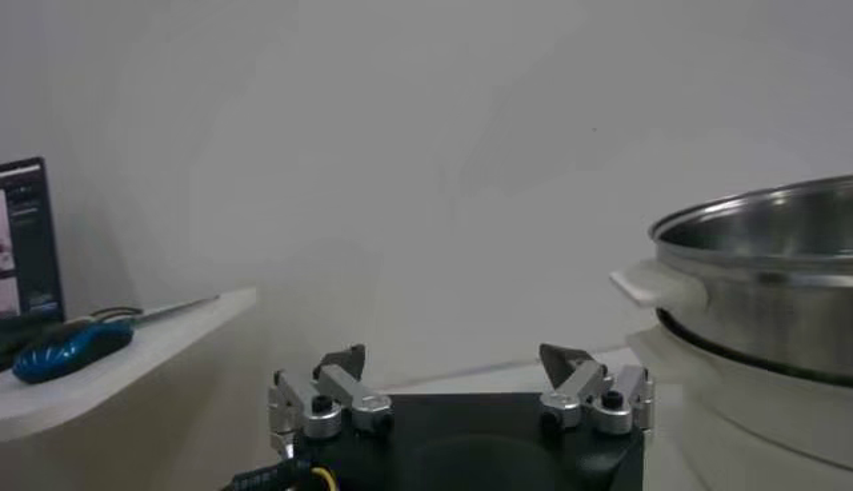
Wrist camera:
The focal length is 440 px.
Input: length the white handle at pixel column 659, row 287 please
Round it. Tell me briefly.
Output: I'd say 7 centimeters.
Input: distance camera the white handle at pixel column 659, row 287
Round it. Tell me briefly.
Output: About 31 centimeters from the camera.
